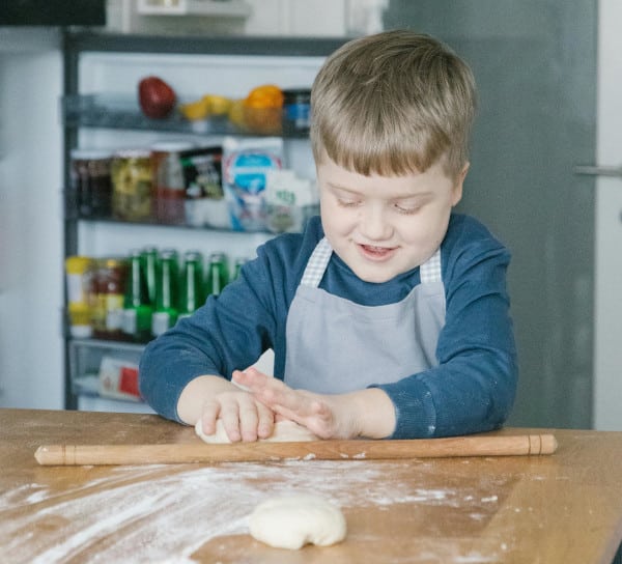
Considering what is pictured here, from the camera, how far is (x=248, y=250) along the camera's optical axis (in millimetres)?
3303

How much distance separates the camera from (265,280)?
1.51 meters

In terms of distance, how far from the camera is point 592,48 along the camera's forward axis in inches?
117

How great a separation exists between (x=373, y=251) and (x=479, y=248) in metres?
0.15

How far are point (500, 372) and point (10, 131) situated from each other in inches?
94.8

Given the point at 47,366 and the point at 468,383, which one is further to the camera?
the point at 47,366

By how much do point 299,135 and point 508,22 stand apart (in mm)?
607

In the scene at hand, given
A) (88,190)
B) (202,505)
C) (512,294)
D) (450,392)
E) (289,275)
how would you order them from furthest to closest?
(88,190) > (512,294) > (289,275) > (450,392) > (202,505)

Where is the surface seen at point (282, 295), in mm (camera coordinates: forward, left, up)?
(1508, 37, -18)

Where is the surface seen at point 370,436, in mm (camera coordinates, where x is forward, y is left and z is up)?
(1222, -63, -164)

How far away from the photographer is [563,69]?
2850 mm

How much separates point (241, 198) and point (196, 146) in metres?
0.22

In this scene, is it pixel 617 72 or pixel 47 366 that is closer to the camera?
pixel 617 72

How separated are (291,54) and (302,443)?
2062mm

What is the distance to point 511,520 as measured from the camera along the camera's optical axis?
967 millimetres

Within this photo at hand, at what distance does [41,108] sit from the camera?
3.40m

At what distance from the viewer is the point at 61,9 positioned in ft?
9.83

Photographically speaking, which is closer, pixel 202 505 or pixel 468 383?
pixel 202 505

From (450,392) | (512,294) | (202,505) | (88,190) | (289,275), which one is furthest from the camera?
(88,190)

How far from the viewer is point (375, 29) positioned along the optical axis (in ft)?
9.38

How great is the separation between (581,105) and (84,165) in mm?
1386

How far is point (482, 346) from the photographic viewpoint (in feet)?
4.36

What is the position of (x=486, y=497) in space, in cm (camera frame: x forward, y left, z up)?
(103, -16, -19)
